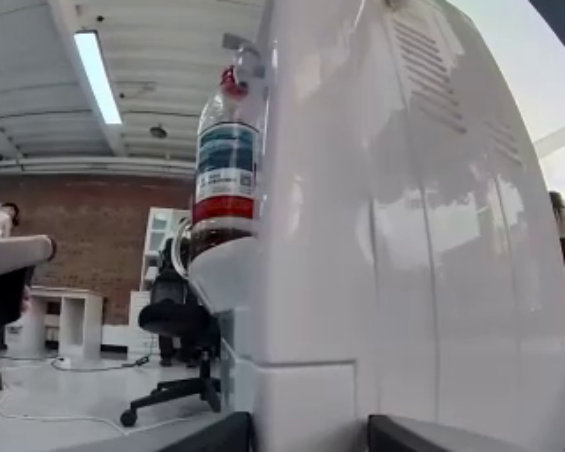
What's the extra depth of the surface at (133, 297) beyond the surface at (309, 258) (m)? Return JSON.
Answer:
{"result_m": 2.74}
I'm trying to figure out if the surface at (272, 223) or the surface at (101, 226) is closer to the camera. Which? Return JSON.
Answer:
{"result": "surface at (272, 223)"}
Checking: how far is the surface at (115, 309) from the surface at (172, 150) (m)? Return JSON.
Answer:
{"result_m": 2.45}
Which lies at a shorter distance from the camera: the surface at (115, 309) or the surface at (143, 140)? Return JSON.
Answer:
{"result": "surface at (115, 309)"}
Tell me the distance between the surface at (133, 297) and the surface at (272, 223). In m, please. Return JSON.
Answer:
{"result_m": 3.34}
